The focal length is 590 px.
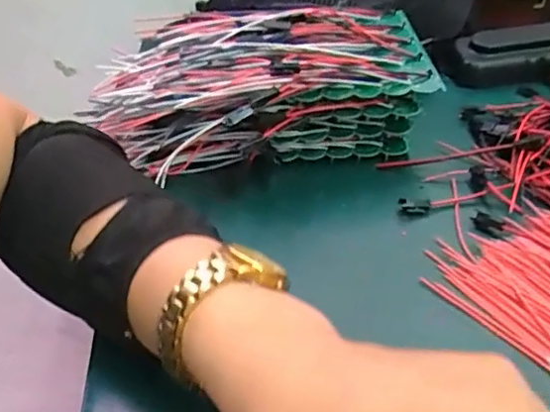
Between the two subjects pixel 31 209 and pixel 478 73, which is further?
pixel 478 73

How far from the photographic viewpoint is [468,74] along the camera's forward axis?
462 mm

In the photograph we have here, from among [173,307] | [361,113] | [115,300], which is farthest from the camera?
[361,113]

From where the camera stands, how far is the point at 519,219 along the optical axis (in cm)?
32.7

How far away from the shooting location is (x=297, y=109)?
0.369m

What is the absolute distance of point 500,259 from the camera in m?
0.310

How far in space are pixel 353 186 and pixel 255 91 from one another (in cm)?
8.6

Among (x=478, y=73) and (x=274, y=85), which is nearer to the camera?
(x=274, y=85)

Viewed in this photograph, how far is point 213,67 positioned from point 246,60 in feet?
0.075

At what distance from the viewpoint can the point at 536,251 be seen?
12.14 inches

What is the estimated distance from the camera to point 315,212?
0.364 meters

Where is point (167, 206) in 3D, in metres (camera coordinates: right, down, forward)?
(-0.048, 0.000, 0.265)

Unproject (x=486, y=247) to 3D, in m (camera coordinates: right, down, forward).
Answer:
(0.114, 0.022, 0.319)

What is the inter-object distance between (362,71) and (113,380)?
0.231 meters

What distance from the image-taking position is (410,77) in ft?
1.210

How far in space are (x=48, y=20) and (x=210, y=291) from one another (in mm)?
490

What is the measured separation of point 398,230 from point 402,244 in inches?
0.42

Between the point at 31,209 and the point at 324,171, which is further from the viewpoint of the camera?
the point at 324,171

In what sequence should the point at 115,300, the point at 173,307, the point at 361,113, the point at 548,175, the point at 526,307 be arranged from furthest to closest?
1. the point at 361,113
2. the point at 548,175
3. the point at 526,307
4. the point at 115,300
5. the point at 173,307

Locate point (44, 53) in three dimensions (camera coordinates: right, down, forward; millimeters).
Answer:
(-240, -158, 613)

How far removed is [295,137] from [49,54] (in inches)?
13.86

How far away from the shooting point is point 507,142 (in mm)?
370

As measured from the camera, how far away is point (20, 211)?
0.294m
